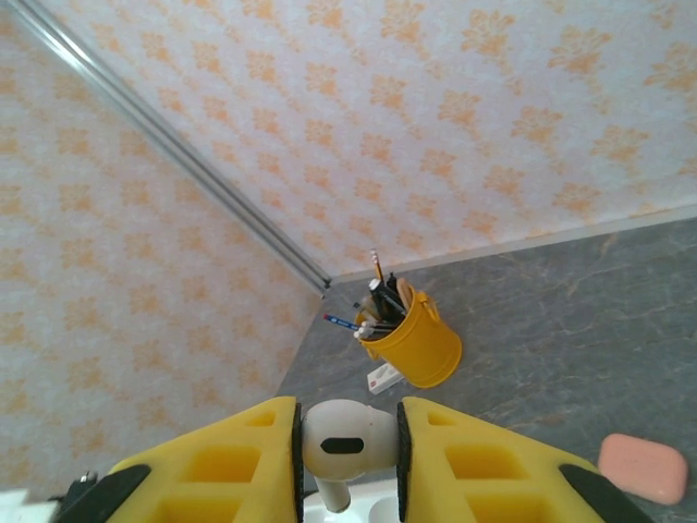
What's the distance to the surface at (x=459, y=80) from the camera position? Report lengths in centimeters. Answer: 50.5 centimeters
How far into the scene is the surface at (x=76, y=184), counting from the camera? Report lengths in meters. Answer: 0.690 meters
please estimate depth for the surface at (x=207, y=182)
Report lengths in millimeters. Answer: 829 millimeters
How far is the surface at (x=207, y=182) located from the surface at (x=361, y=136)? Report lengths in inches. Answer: 14.1 inches
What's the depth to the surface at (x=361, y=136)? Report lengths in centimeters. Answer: 63.1 centimeters
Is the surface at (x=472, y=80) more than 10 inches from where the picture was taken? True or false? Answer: True
